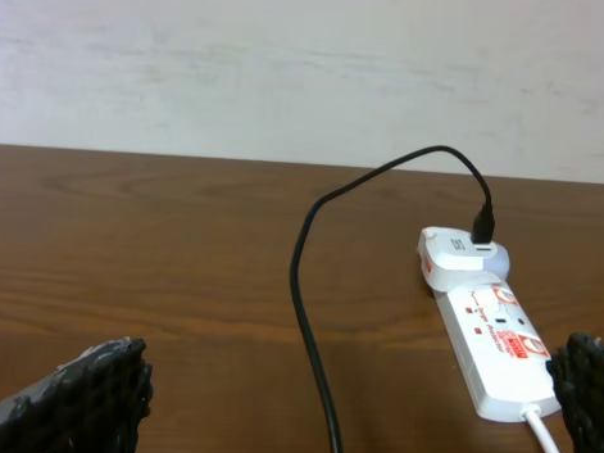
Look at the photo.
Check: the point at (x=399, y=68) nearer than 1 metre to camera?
yes
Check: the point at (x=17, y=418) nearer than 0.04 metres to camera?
no
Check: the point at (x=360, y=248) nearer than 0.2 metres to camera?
no
